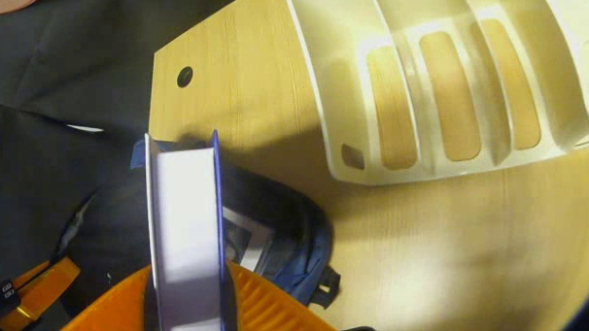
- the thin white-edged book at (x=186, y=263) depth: 0.121m
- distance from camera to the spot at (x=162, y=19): 0.531m
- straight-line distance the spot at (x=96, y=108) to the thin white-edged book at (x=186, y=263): 0.809m
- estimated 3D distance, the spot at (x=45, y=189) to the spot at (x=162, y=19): 0.682m
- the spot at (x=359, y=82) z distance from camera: 0.419m
